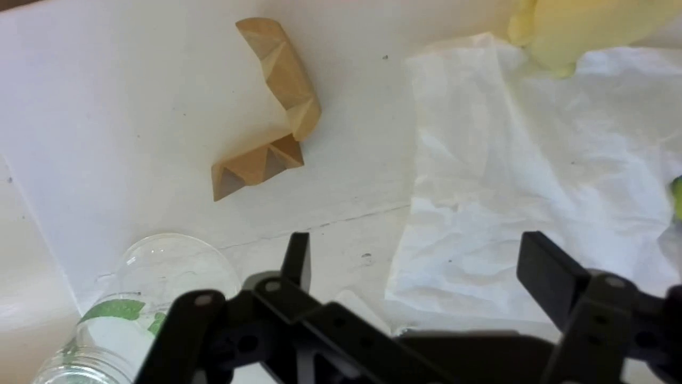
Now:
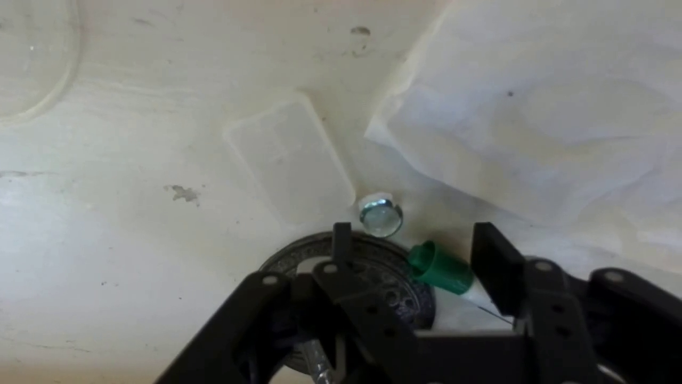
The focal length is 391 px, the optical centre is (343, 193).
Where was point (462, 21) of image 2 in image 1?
[410, 242]
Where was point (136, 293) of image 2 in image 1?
out of view
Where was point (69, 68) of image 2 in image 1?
hidden
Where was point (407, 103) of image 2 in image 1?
[399, 281]
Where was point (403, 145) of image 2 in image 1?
[405, 300]
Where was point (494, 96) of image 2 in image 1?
[441, 265]
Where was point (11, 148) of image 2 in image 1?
hidden
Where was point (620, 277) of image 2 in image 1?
on the gripper
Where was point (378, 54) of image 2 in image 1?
[377, 262]
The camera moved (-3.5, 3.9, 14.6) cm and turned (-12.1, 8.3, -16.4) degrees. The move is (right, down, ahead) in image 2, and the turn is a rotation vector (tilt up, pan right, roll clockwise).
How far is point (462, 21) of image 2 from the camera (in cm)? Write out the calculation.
In image 1: (410, 242)
Lens distortion: small
Without the rotation = (410, 242) rotated by (12.1, -8.3, 16.4) degrees = (348, 169)
Shift in y = 169 − 21 = 148 px
Pixels from centre = 169 − 193 = -24 px
Depth = (focal length × move down − pixels from centre × move ahead) / shift = (391 × 3.9 − (-24) × 14.6) / 148 = (1524.9 − (-350.4)) / 148 = 1875.3 / 148 = 12.7 cm
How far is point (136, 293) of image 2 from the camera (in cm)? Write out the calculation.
In image 1: out of view, so can't triangulate
Depth by eye ≈ 19.4 cm
